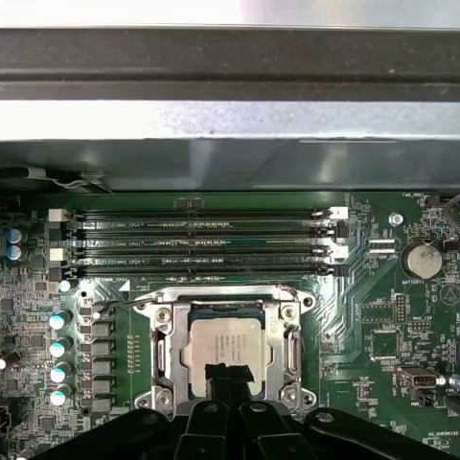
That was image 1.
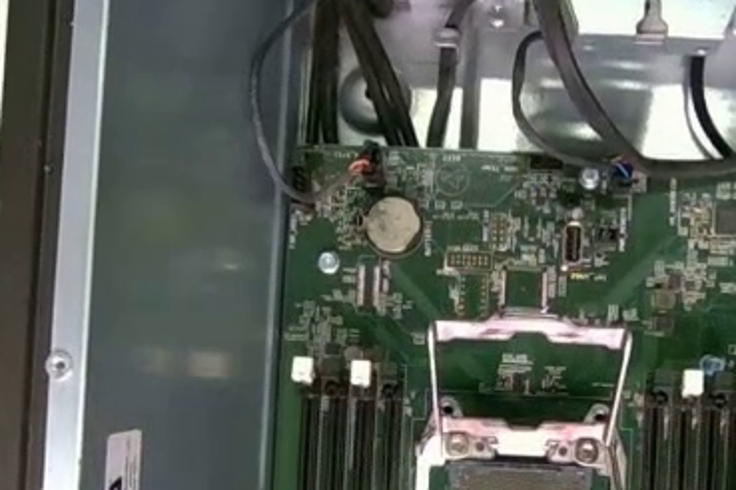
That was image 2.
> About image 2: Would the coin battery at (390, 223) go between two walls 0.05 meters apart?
yes
